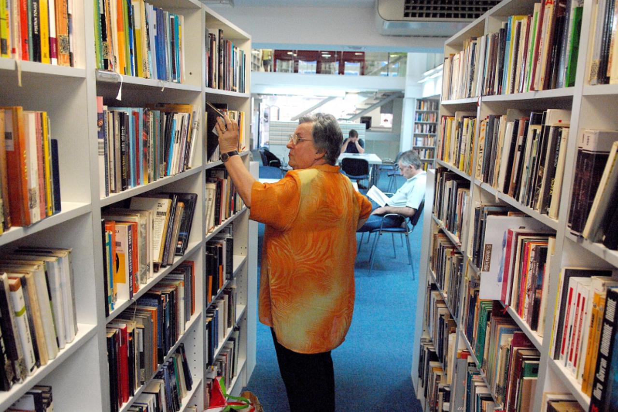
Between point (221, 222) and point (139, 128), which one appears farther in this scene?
point (221, 222)

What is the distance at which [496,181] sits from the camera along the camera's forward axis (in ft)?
5.58

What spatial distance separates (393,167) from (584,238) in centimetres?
1127

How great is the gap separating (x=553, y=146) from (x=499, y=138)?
455mm

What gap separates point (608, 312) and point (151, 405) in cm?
144

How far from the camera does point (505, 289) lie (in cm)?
153

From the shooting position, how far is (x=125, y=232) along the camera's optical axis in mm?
1387

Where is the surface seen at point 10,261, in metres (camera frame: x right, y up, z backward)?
(-0.66, -0.12, -1.07)

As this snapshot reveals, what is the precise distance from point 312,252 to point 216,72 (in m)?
0.92

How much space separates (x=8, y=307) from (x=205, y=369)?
1364 millimetres

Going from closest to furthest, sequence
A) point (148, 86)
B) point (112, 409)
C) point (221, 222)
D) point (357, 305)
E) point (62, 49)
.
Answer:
point (62, 49) < point (112, 409) < point (148, 86) < point (221, 222) < point (357, 305)

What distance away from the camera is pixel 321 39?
458 centimetres

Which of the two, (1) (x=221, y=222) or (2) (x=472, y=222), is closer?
(2) (x=472, y=222)

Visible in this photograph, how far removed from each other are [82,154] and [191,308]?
3.51 feet

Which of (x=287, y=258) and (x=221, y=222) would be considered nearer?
(x=287, y=258)

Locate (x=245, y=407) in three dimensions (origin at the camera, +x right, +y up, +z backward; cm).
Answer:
(-30, -95, -229)

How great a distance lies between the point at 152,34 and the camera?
1553mm

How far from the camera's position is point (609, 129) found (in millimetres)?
1082

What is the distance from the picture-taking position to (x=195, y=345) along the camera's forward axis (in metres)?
2.12

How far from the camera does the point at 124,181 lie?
1386 millimetres

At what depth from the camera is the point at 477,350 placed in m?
1.84

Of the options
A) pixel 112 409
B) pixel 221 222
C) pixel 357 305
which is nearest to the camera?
pixel 112 409

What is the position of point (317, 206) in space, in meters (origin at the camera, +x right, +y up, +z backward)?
(0.03, 0.00, -1.87)
